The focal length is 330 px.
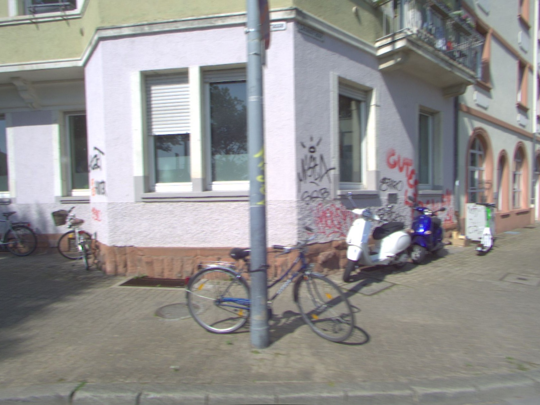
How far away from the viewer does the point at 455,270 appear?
6.24 m

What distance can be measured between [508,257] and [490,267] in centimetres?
151

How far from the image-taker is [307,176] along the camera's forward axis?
5483mm

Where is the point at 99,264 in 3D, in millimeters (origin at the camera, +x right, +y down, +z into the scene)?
(-3316, 1162, 6416)

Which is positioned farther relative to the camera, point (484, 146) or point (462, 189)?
point (484, 146)

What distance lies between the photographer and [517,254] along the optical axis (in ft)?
25.9

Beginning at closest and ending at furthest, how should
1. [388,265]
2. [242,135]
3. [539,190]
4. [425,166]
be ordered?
1. [388,265]
2. [425,166]
3. [242,135]
4. [539,190]

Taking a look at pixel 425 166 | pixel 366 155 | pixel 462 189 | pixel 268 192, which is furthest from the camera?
pixel 462 189

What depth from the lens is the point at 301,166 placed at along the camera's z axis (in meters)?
5.43

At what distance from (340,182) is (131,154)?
3.77m

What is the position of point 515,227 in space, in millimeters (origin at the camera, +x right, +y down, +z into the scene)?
(9636, 950, 13047)

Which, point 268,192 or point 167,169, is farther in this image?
point 167,169

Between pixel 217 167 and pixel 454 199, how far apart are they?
23.3 feet

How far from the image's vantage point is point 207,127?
577 cm

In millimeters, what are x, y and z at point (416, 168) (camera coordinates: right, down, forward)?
(3512, -773, 7972)

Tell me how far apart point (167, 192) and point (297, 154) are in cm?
242

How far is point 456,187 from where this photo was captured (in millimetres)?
9445

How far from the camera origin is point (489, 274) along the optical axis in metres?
5.92

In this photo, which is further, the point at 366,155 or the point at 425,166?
the point at 425,166

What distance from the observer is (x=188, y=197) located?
5.63m

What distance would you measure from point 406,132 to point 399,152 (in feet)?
1.95

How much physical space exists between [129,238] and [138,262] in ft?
1.46

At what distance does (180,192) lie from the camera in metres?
5.77
